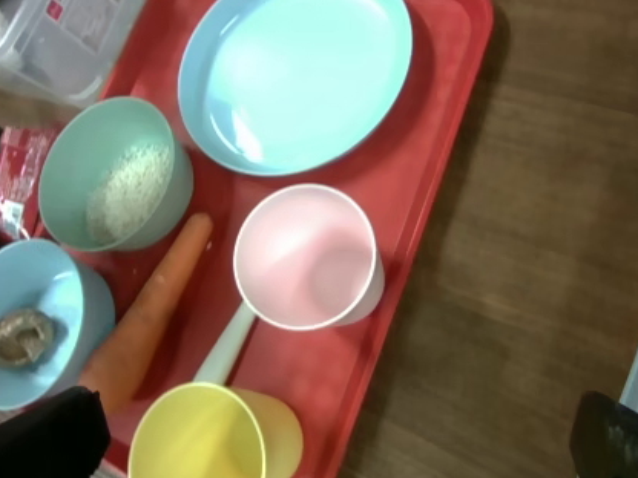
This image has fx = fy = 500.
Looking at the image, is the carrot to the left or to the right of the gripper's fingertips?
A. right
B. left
B
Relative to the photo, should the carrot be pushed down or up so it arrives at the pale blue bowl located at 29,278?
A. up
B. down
A
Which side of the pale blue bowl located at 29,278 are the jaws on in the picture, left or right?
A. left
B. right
B
